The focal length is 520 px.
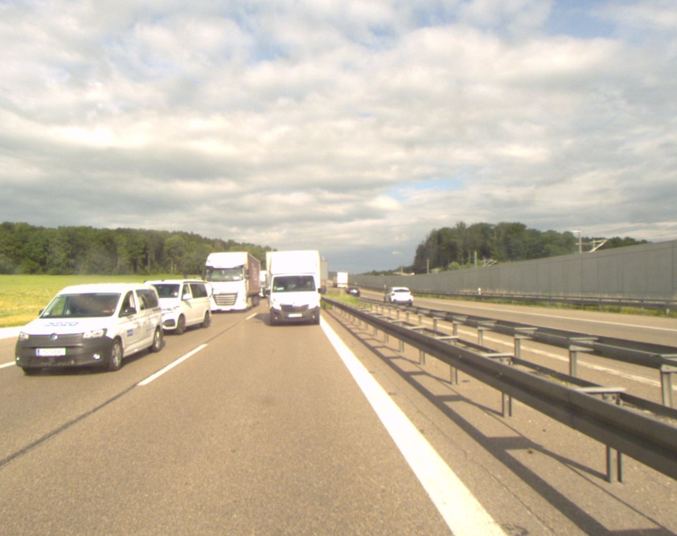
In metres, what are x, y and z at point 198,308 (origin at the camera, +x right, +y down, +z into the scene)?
(-5.47, 1.56, 19.34)

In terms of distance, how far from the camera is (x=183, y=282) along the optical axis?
62.1ft

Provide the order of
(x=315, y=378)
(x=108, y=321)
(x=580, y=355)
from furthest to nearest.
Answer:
(x=108, y=321), (x=315, y=378), (x=580, y=355)

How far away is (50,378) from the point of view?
381 inches

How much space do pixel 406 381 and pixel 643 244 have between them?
36.0m

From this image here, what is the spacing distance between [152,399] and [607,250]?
42.1 meters

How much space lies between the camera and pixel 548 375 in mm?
9663

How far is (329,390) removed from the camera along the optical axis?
26.9 ft

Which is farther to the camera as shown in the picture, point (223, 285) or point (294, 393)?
point (223, 285)

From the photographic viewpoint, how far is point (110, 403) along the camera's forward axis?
24.4ft

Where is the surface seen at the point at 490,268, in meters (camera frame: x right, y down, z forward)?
(17.37, 0.13, 62.82)

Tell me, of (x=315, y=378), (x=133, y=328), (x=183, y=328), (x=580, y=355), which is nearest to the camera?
(x=580, y=355)

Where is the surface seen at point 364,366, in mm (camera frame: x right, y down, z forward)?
(460, 2011, 10557)

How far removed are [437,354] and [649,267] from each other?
3667cm

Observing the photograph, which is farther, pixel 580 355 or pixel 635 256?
pixel 635 256

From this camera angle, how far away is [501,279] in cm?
6008

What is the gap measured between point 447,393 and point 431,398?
48cm

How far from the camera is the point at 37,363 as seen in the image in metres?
8.81

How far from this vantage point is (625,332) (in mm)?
18948

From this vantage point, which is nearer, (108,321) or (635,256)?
(108,321)

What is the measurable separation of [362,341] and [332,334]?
7.75ft

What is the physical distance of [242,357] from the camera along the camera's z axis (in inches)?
484

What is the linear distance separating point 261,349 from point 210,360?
1.93m
